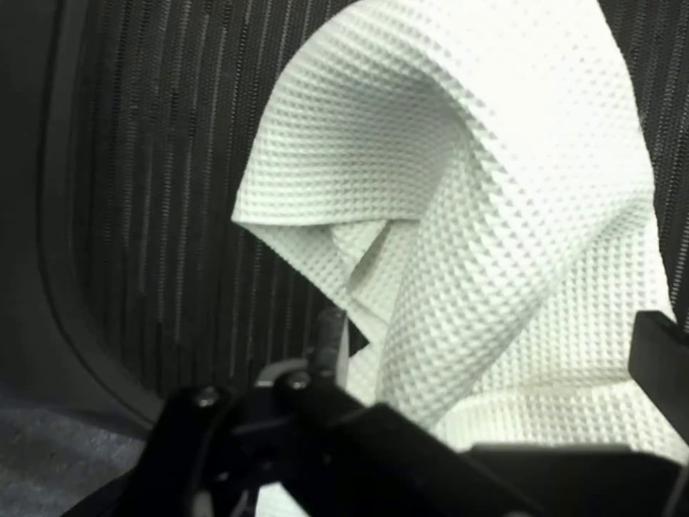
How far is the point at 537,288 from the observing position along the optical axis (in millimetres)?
178

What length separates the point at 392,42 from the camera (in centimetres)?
16.9

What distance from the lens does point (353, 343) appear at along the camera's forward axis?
0.279 m

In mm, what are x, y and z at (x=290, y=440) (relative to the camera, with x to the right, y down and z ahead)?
(-12, 39, 115)

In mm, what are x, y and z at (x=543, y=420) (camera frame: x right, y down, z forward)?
(91, 74, 235)

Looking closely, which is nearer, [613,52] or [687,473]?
[687,473]

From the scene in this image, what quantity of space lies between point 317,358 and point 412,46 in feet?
0.328

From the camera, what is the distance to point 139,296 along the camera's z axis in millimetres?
299

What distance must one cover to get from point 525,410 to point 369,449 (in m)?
0.175

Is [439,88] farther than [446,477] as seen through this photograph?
Yes

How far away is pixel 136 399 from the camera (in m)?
0.308

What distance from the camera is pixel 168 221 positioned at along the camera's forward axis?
11.44 inches

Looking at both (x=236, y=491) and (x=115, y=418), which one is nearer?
(x=236, y=491)

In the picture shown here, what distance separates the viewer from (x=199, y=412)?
105mm

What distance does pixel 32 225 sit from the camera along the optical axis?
286mm

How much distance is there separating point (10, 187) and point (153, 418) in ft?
0.469

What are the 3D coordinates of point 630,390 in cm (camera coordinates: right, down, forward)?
(12.8, 5.9, 22.6)

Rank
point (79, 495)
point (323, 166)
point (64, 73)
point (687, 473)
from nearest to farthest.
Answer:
point (687, 473), point (323, 166), point (64, 73), point (79, 495)

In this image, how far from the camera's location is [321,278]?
27.1cm

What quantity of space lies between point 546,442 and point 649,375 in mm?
107

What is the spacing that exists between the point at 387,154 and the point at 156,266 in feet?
0.490

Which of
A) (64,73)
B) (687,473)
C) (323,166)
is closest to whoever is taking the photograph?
(687,473)

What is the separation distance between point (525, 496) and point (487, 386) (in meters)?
0.171
